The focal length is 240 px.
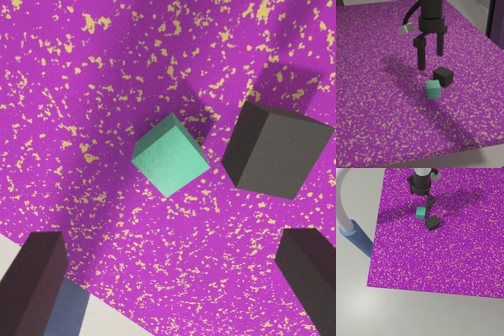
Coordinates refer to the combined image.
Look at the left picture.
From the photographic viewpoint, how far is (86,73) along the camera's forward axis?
0.190 m

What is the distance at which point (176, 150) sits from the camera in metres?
0.177

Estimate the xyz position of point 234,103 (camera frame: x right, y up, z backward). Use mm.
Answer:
(54, 54, -207)

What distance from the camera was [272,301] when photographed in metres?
0.316

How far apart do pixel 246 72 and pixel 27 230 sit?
27.2 cm

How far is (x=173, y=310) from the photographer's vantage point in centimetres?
32.1

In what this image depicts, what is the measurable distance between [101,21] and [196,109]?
0.100m

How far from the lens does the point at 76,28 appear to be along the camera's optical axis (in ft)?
0.577

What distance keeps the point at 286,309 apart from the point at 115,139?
30.8 cm

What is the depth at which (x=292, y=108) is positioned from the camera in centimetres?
21.1

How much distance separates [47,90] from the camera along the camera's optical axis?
0.634 feet

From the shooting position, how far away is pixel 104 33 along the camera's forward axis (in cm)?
17.8

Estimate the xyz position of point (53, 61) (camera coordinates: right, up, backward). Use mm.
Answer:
(-92, 86, -184)

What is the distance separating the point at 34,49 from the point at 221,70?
14.8cm
